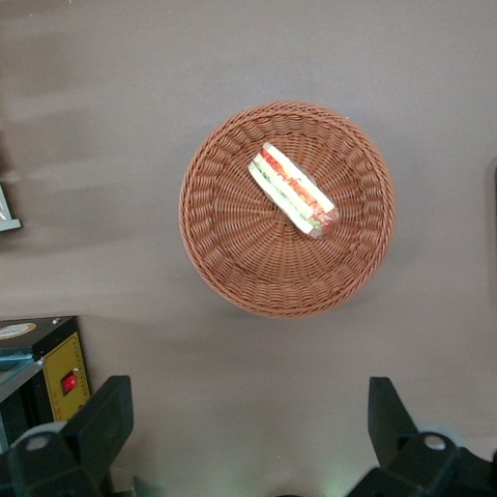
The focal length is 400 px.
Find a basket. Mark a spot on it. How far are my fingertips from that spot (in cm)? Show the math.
Where the fingertips would meet: at (253, 382), depth ≈ 16.3 cm
Basket: at (274, 271), depth ≈ 60.3 cm
Ahead = object depth - fingertip depth = 60.3 - 16.3 = 44.0 cm
Right of the fingertips ≈ -0.1 cm
Down from the fingertips ≈ -2.6 cm
Distance = √(ahead² + right² + down²) = √(44.0² + (-0.1)² + (-2.6)²) = 44.1 cm
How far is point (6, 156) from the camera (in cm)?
58.7
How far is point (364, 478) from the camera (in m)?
0.085
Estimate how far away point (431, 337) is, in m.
0.639
